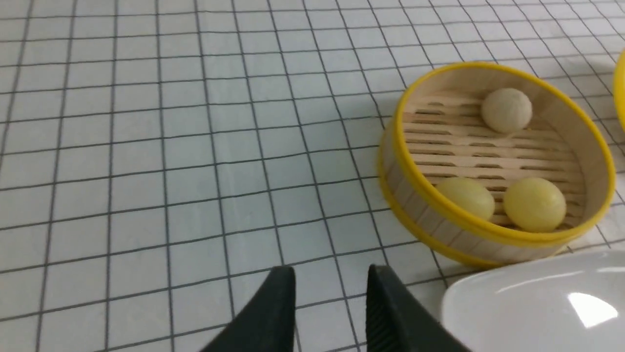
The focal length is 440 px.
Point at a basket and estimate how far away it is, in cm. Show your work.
Pixel: (468, 236)
Endpoints: (393, 116), (597, 222)
Apparent size = √((597 − 393)² + (222 − 116)²) = 230 px
True size ≈ 20.7 cm
Depth = focal length × true size ÷ apparent size = 440 × 20.7 ÷ 230 = 39.6 cm
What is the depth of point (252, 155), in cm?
46.1
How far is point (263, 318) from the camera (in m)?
0.087
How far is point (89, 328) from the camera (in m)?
0.345
